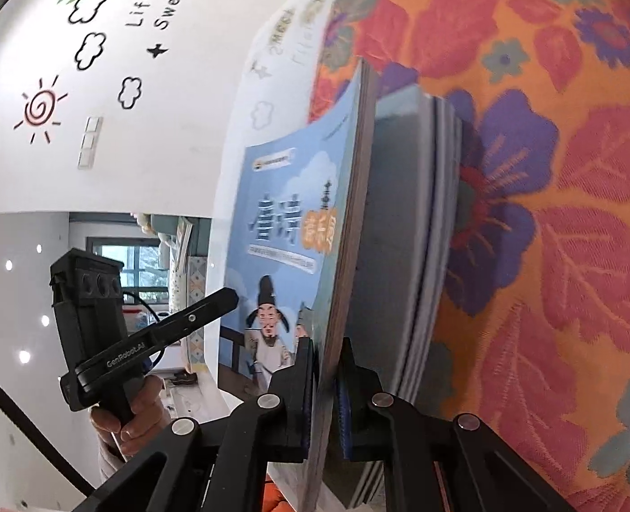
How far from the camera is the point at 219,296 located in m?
0.201

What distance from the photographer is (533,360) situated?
0.076 m

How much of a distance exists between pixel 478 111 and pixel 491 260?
70 millimetres

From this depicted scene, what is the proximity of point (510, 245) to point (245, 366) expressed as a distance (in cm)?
19.7

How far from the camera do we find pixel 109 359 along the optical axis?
0.438ft

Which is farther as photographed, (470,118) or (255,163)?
(255,163)

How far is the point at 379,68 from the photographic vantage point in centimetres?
15.2

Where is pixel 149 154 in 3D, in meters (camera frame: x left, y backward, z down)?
(0.787, -1.092, -0.497)

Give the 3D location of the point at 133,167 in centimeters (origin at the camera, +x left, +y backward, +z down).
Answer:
(85.6, -106.5, -43.2)

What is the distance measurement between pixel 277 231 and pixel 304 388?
0.353 ft

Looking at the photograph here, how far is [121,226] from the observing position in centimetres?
343.7

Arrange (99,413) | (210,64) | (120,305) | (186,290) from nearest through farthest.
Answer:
(99,413) < (120,305) < (210,64) < (186,290)

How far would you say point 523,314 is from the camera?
83mm

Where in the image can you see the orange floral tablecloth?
(564, 182)

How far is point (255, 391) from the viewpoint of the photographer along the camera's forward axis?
19.2 centimetres

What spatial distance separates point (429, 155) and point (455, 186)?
0.79 inches

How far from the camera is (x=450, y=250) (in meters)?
0.114

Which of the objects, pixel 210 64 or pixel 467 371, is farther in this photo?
pixel 210 64
